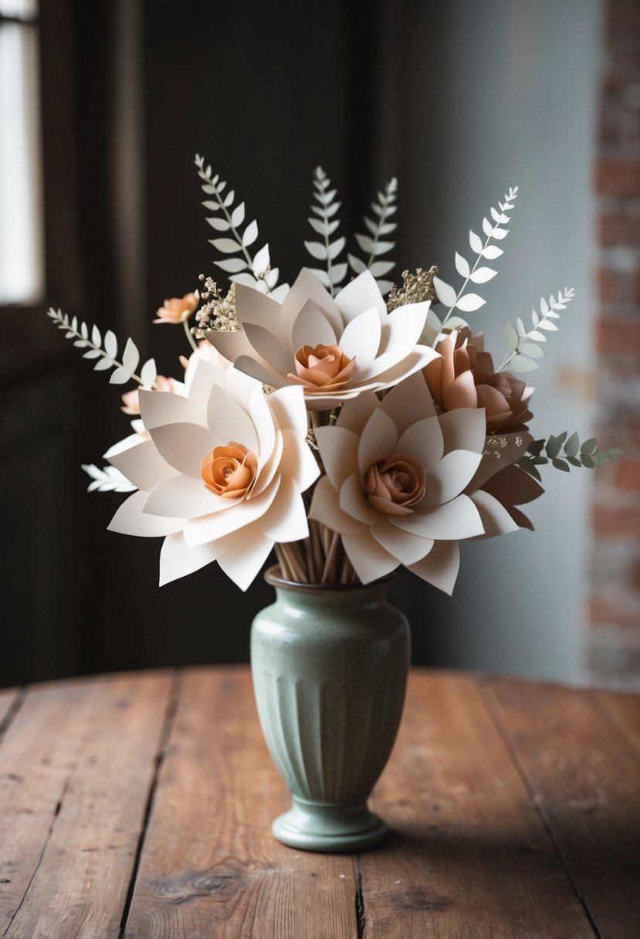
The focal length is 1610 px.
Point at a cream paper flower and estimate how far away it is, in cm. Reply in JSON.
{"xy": [326, 339], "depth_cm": 133.6}
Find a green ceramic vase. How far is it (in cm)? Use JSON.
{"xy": [330, 703], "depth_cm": 136.7}
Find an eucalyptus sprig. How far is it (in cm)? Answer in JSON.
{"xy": [475, 270], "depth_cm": 135.4}
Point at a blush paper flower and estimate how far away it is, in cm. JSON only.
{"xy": [218, 473], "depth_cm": 128.6}
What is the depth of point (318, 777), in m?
1.39
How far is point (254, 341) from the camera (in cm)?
130.6
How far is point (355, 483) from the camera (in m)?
1.29
